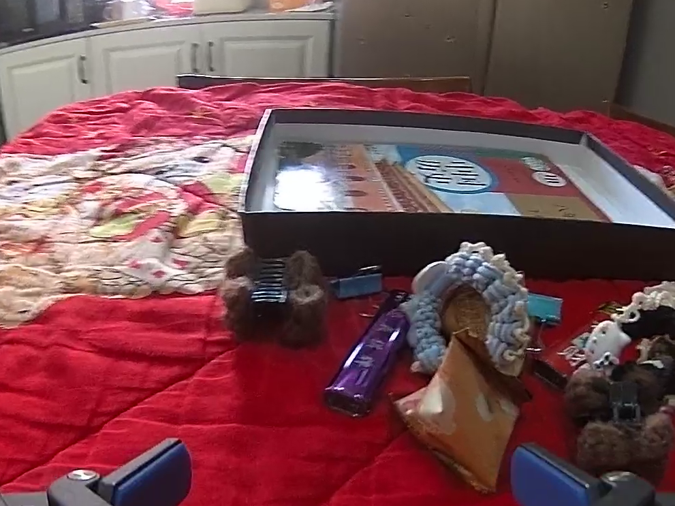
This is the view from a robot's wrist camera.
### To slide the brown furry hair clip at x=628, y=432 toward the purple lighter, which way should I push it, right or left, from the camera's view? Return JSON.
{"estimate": "left"}

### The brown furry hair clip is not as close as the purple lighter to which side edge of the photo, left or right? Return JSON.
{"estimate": "left"}

